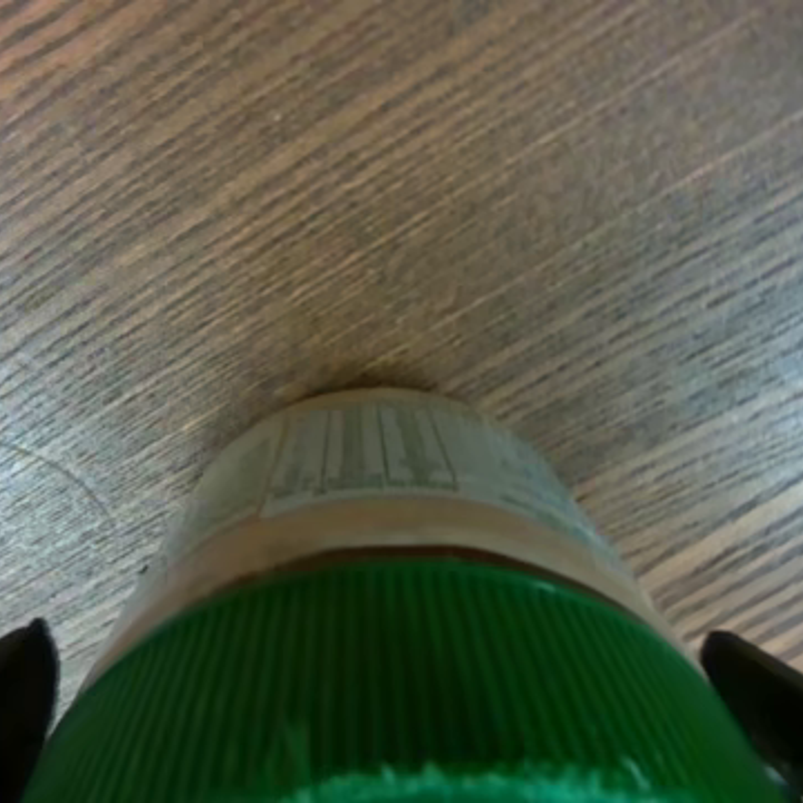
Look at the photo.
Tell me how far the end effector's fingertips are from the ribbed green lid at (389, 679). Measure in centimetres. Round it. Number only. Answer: 4
